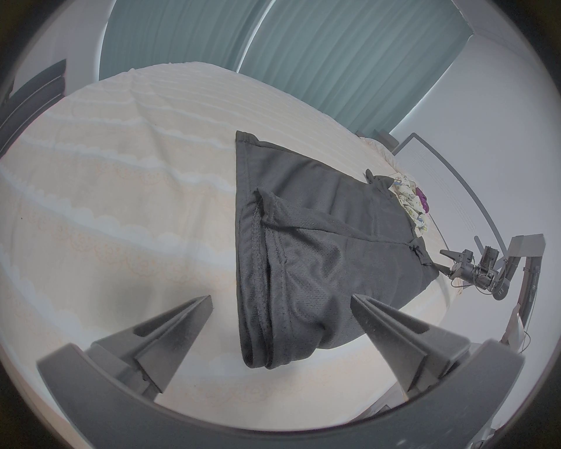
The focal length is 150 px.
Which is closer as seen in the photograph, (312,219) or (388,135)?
(312,219)

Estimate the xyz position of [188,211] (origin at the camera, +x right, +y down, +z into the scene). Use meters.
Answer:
(-0.077, -0.011, 0.118)

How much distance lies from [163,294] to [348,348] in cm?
15.8

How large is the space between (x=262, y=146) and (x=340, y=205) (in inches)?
6.05

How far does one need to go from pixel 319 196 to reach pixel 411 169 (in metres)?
1.666

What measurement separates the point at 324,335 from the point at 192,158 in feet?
0.722

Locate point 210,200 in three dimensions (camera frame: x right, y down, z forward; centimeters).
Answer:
(-6.5, -2.2, 13.5)

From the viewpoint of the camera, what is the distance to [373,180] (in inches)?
16.29

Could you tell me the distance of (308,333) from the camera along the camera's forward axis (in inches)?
3.89

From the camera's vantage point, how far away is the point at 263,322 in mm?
93

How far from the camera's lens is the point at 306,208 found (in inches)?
7.20

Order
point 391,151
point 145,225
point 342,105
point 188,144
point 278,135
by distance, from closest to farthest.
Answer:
point 145,225 → point 188,144 → point 278,135 → point 342,105 → point 391,151

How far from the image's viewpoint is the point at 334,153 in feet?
1.383

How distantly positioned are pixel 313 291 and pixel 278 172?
15.1 centimetres

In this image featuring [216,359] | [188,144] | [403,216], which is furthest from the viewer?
[403,216]

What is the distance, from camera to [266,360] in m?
0.079

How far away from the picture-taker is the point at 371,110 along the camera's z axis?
126.1 cm

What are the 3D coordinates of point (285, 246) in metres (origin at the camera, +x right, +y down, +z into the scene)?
(0.006, 0.020, 0.140)

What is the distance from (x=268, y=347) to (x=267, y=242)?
0.082 m

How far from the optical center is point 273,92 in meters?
0.690

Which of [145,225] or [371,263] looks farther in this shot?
[371,263]

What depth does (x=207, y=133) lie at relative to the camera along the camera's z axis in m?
0.193

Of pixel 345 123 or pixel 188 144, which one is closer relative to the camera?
pixel 188 144
